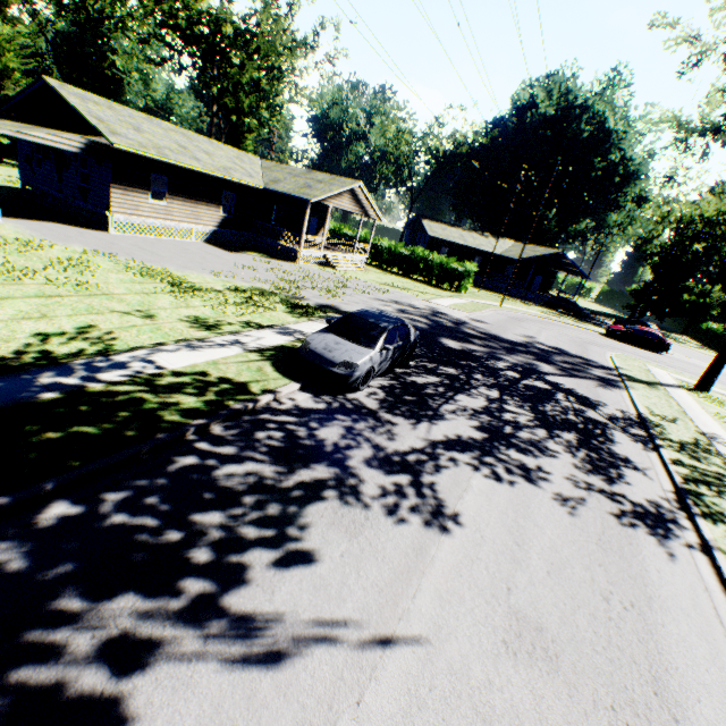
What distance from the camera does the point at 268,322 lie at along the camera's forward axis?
42.2 feet

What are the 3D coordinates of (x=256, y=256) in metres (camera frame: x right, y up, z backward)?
(-7.32, 7.32, -25.05)

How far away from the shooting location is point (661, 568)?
6.23 meters

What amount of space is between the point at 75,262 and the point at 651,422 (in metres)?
22.0

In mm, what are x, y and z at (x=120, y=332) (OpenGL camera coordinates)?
(-6166, 765, -9242)

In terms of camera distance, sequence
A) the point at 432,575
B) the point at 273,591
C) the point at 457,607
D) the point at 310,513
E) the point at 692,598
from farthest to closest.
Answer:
the point at 692,598 > the point at 310,513 > the point at 432,575 > the point at 457,607 > the point at 273,591

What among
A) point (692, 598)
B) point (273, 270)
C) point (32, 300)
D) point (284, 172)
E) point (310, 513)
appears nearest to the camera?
point (310, 513)

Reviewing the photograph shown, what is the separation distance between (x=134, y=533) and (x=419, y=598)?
3600 mm

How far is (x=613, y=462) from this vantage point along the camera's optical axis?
958 centimetres

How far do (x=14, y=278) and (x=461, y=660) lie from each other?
47.4ft

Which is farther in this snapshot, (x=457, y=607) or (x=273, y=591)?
(x=457, y=607)

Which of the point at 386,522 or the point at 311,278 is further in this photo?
the point at 311,278

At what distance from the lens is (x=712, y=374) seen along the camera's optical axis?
20484mm

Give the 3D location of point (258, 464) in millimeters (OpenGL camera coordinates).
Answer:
(-1757, -1700, -6078)

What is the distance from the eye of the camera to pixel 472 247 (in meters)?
47.0

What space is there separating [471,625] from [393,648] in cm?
110

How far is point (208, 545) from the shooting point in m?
4.52

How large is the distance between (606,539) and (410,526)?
3.85 meters

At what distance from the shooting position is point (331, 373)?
29.2 ft

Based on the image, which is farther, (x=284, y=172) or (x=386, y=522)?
(x=284, y=172)

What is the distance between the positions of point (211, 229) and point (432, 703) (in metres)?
27.3

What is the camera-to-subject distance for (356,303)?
63.8 ft

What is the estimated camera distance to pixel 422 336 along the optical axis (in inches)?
648
